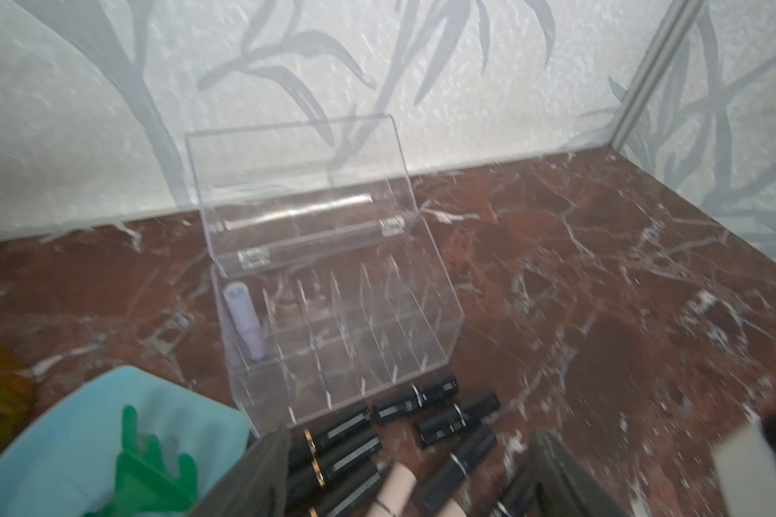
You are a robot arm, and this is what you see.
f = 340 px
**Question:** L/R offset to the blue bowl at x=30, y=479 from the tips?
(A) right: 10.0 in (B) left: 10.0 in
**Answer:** B

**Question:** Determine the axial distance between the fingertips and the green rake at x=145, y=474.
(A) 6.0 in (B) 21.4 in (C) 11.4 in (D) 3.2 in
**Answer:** D

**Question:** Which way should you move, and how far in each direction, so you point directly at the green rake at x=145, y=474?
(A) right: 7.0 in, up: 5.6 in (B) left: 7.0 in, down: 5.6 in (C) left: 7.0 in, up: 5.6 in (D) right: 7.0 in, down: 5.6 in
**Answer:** B

